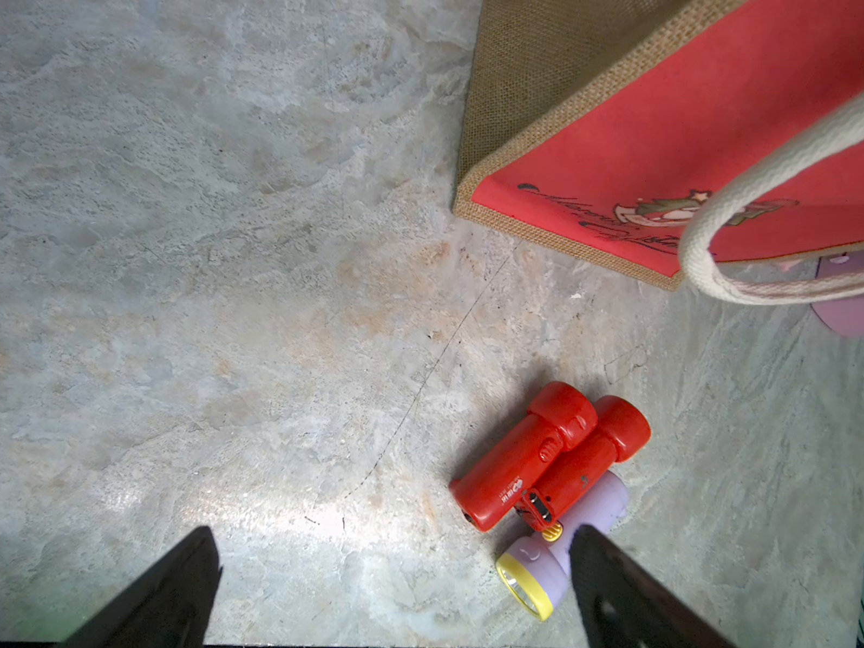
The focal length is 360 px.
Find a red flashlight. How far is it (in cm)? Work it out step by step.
Pixel: (559, 420)
Endpoints: (465, 515), (582, 394)
Size in the image = sqrt((582 - 465)^2 + (515 - 394)^2) = 168 px
Physical size: about 12.0 cm
Distance = focal length * physical size / size in the image = 360 * 12.0 / 168 = 25.7 cm
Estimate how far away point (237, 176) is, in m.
0.24
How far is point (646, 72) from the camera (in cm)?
15.8
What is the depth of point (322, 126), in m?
0.26
